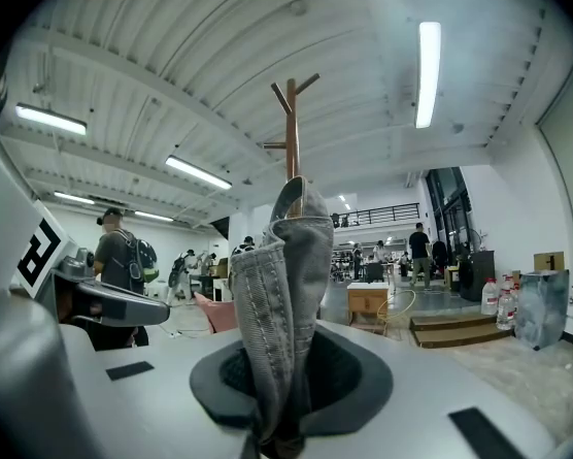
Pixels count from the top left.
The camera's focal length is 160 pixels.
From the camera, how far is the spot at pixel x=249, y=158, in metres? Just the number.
2.69
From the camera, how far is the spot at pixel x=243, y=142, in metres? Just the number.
2.14
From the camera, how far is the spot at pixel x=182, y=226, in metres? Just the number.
5.33
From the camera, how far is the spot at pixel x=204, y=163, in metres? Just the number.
2.72
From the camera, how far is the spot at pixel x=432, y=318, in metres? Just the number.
1.78
